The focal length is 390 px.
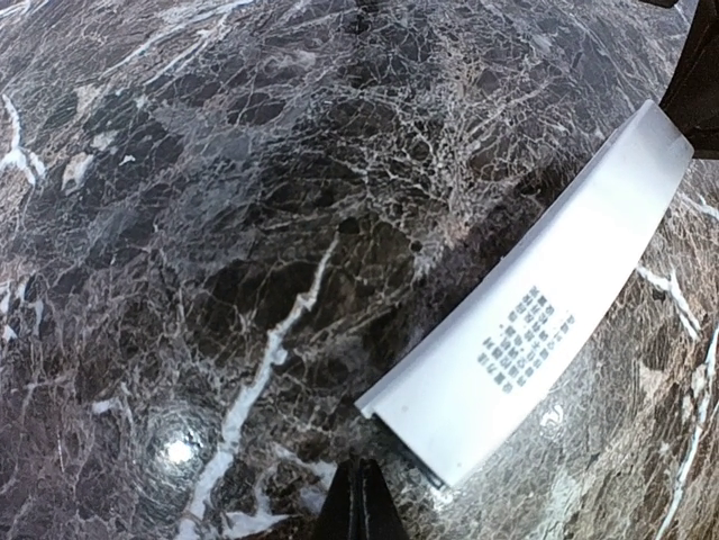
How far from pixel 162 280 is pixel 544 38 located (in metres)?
0.188

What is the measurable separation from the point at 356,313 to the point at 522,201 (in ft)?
0.221

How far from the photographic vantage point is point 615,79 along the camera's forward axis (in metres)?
0.141

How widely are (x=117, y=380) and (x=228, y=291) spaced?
4.5 cm

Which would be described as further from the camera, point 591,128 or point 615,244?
point 591,128

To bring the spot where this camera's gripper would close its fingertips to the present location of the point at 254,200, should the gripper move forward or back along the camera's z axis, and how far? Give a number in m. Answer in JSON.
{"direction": "forward", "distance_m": 0.021}

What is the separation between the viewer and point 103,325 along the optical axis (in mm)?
101

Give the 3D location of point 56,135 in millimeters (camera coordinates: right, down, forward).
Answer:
(-116, -54, 115)

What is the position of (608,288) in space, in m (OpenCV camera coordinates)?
(0.069, 0.005, 0.087)

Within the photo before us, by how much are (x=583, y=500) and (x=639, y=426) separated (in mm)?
34

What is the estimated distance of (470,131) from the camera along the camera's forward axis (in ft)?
0.409

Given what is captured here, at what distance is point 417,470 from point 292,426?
3.8 cm

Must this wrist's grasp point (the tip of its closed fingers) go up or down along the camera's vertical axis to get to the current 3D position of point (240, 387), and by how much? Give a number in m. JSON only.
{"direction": "up", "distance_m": 0.022}

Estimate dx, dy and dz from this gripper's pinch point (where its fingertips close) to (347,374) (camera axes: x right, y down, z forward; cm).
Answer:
(-0.3, -2.6, 1.2)

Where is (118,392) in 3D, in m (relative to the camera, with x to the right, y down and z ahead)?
(-0.069, 0.036, 0.097)

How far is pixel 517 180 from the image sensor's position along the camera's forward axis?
0.399ft

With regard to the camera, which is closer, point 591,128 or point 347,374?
point 347,374

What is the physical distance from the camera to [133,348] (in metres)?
0.101

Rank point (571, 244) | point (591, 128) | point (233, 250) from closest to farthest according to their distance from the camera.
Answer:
point (571, 244), point (233, 250), point (591, 128)

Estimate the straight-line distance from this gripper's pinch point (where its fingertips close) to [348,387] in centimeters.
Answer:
2.5

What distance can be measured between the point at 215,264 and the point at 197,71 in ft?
0.253

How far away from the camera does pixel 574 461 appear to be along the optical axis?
0.101 metres

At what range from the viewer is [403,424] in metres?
0.077

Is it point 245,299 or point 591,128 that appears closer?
point 245,299

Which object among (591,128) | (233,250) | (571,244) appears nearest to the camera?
(571,244)

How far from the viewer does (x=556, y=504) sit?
0.097 metres

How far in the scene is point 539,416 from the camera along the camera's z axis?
0.104 metres
